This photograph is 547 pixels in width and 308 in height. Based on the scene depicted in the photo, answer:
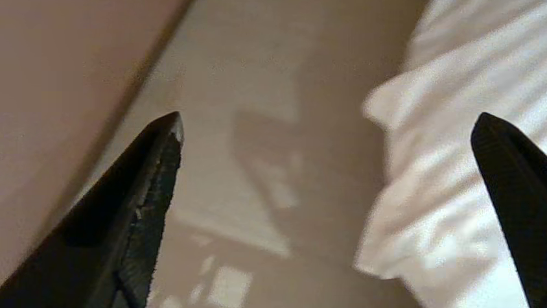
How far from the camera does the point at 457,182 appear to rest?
445 millimetres

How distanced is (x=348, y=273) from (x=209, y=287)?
0.285 m

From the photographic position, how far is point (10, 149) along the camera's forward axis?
73.7 centimetres

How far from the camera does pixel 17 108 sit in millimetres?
719

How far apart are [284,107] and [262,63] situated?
0.133m

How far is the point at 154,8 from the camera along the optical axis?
3.216 ft

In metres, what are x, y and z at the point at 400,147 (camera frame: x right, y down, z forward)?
(0.162, -0.008, 0.526)

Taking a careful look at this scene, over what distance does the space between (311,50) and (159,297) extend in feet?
2.160

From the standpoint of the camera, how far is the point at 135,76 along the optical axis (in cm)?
100.4

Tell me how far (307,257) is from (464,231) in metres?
0.474

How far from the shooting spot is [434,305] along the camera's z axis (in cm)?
50.0

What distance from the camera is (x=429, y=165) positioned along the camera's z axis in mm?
474

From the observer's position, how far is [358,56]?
1028 millimetres

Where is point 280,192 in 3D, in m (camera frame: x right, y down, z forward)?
(0.016, 0.085, 0.925)

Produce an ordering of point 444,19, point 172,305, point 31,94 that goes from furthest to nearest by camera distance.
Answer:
1. point 172,305
2. point 31,94
3. point 444,19

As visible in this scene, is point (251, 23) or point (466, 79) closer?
point (466, 79)

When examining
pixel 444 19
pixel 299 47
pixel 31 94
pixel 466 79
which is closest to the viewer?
pixel 466 79

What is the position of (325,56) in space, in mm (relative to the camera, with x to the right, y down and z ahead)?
(129, -242, 1034)

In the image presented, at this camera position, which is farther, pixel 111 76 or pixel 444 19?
pixel 111 76

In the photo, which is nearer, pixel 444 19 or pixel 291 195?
pixel 444 19

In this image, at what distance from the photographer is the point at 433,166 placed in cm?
46.9

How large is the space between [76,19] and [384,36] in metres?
0.696

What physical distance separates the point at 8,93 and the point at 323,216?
24.36 inches
